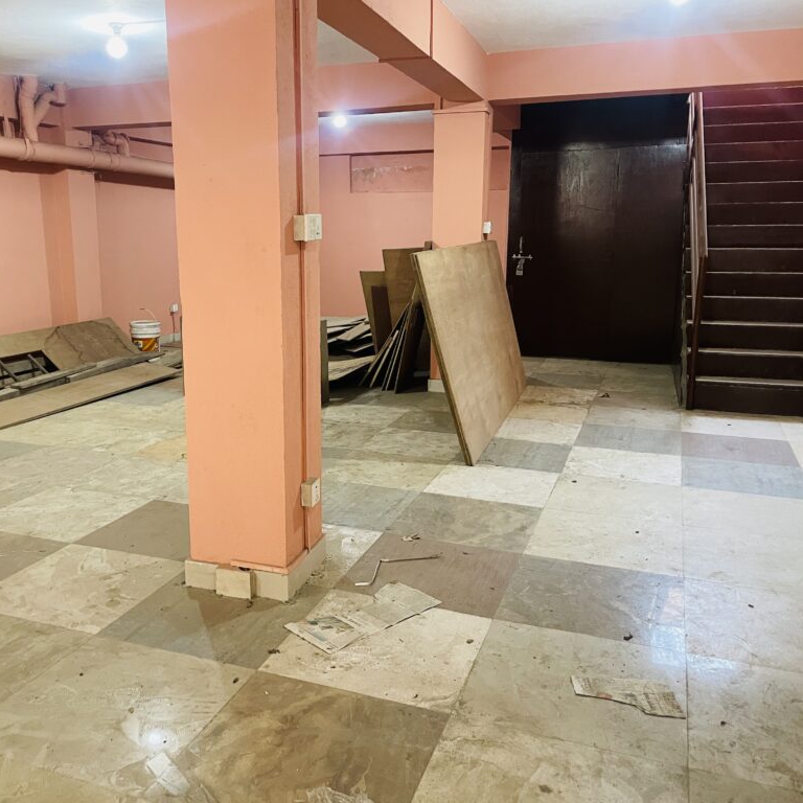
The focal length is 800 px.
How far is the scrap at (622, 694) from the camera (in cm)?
232.9
